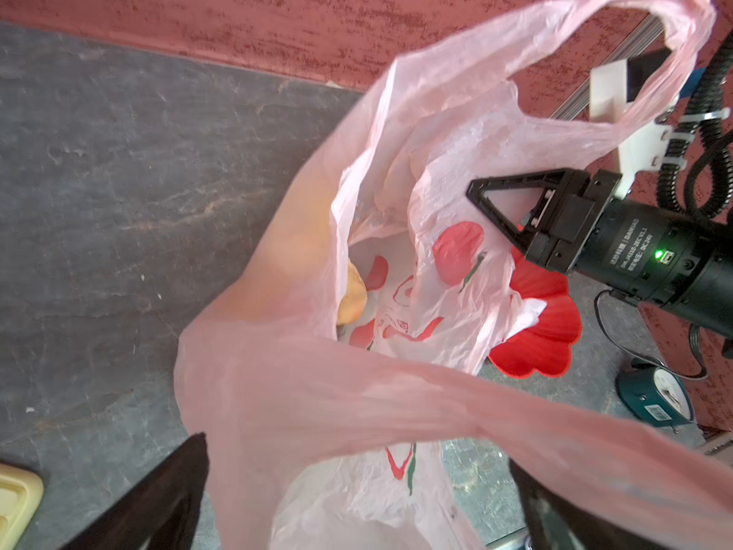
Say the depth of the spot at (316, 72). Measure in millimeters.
around 598 mm
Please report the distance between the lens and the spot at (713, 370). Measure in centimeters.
around 60.2 cm
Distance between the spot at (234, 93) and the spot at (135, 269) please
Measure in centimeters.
around 32.1 cm
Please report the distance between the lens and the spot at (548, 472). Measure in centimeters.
around 7.9 cm
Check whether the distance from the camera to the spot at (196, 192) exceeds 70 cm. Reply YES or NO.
NO
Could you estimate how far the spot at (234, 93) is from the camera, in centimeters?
around 50.7 cm
